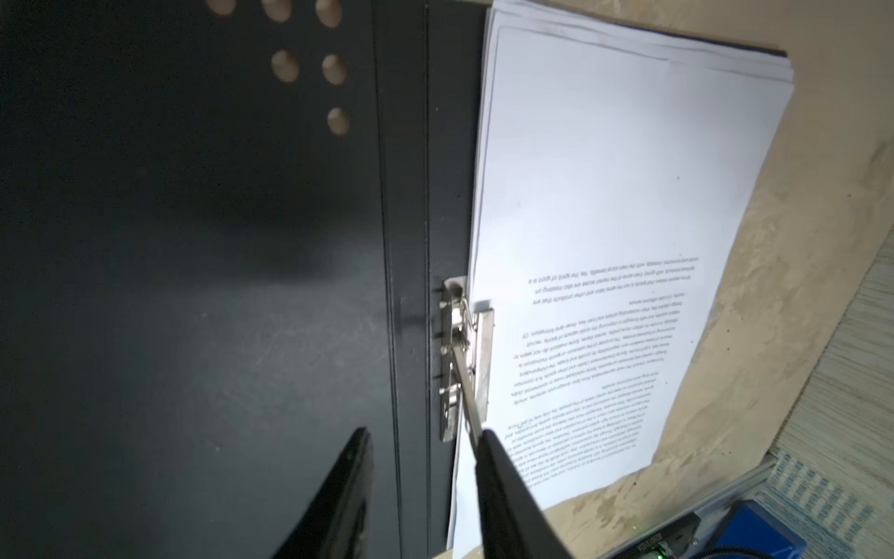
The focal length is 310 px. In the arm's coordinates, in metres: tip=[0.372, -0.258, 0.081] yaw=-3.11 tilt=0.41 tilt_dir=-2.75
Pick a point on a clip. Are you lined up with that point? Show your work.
Clip: pixel (450, 315)
Where the gripper would land: (382, 347)
Offset right in the image ≈ 0.034 m
Offset up in the image ≈ 0.011 m
Image right, in the arm's axes = (cos(yaw), sin(yaw)) = (cos(-3.11), sin(-3.11)) = (-1.000, -0.032)
Image up, in the arm's axes = (-sin(yaw), cos(yaw)) = (0.032, -1.000)
Move = offset right × image right + offset up × image up = 0.034 × (-1.000, -0.032) + 0.011 × (0.032, -1.000) = (-0.034, -0.012) m
Target = tip + move = (0.372, -0.258) + (-0.034, -0.012) = (0.338, -0.270) m
Length of the move = √((-0.034)² + (-0.012)²) = 0.036 m
Lined up (within 0.02 m)? 0.036 ≥ 0.02, so no
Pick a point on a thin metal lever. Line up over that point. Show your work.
Thin metal lever: pixel (467, 387)
Where the gripper would land: (382, 347)
Offset right in the image ≈ 0.042 m
Offset up in the image ≈ -0.026 m
Image right, in the arm's axes = (cos(yaw), sin(yaw)) = (cos(-3.11), sin(-3.11)) = (-1.000, -0.032)
Image up, in the arm's axes = (-sin(yaw), cos(yaw)) = (0.032, -1.000)
Move = offset right × image right + offset up × image up = 0.042 × (-1.000, -0.032) + (-0.026) × (0.032, -1.000) = (-0.043, 0.025) m
Target = tip + move = (0.372, -0.258) + (-0.043, 0.025) = (0.329, -0.233) m
Length of the move = √((-0.043)² + 0.025²) = 0.050 m
Lined up already (within 0.02 m)? 0.050 ≥ 0.02, so no
